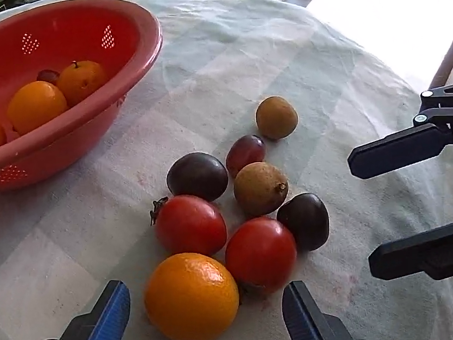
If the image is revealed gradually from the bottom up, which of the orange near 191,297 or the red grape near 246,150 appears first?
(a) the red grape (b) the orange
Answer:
b
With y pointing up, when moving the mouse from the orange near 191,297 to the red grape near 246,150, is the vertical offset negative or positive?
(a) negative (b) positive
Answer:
b
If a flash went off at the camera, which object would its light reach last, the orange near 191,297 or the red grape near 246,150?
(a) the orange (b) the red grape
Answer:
b
